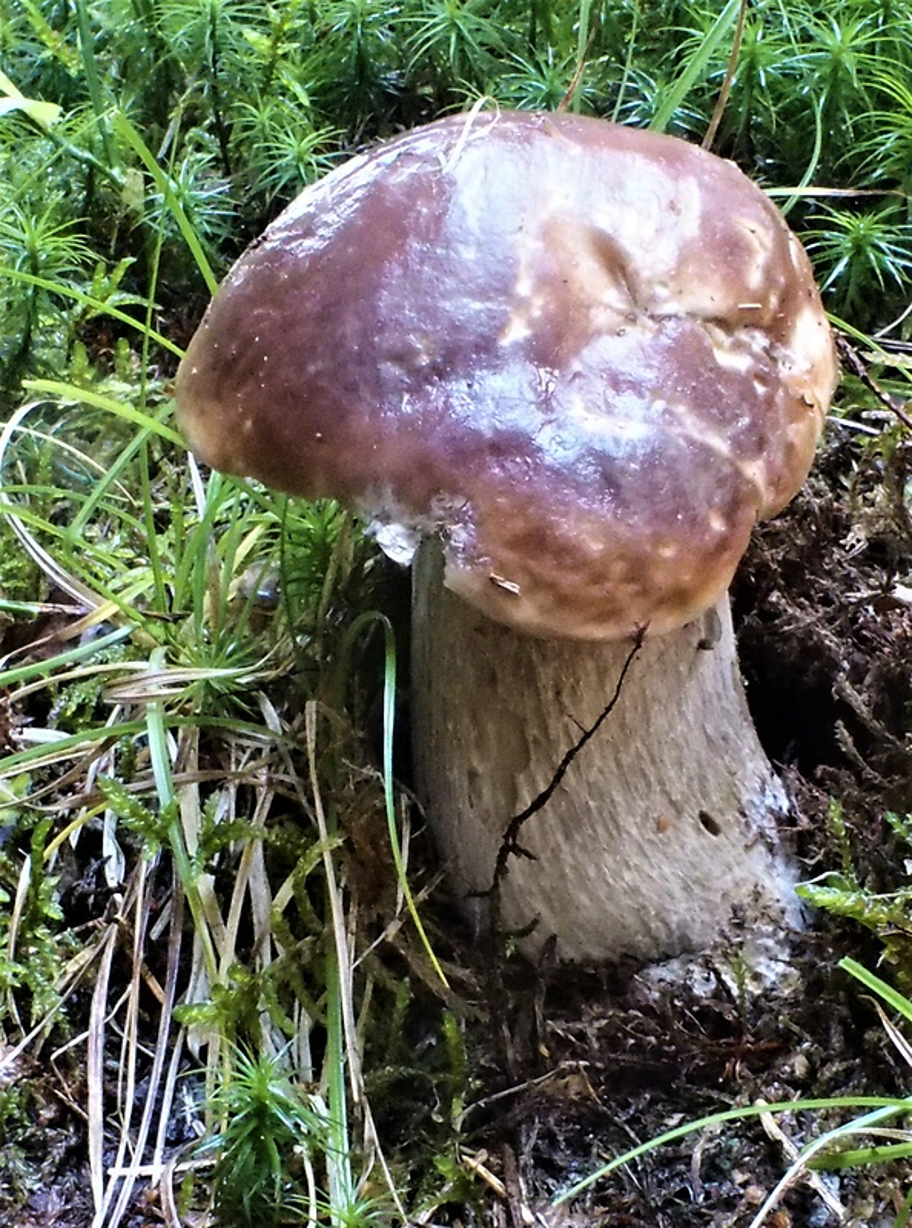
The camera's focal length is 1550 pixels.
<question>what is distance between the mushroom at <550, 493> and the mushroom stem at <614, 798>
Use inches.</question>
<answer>2.8 in.</answer>
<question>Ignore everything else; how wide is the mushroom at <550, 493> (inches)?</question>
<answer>3.6 in.</answer>
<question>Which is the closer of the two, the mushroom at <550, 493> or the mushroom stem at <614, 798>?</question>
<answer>The mushroom.</answer>
